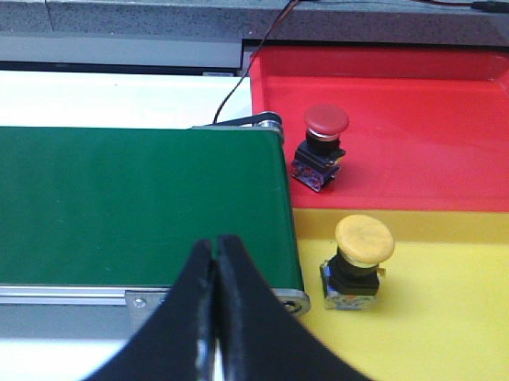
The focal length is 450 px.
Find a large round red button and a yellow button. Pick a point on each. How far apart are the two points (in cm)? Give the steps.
Large round red button: at (328, 119), depth ≈ 38.3 cm
Yellow button: at (365, 239), depth ≈ 29.5 cm
Difference across the image ≈ 8.4 cm
Depth difference = 38.3 - 29.5 = 8.8 cm
Distance = sqrt(difference across the image^2 + depth difference^2) = sqrt(8.4^2 + 8.8^2) = 12.2 cm
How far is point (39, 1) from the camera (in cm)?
50.3
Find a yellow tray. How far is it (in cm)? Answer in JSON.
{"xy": [436, 325], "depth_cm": 33.1}
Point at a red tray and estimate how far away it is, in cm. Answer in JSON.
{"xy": [426, 138], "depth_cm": 48.4}
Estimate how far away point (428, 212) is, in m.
0.369
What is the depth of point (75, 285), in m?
0.281
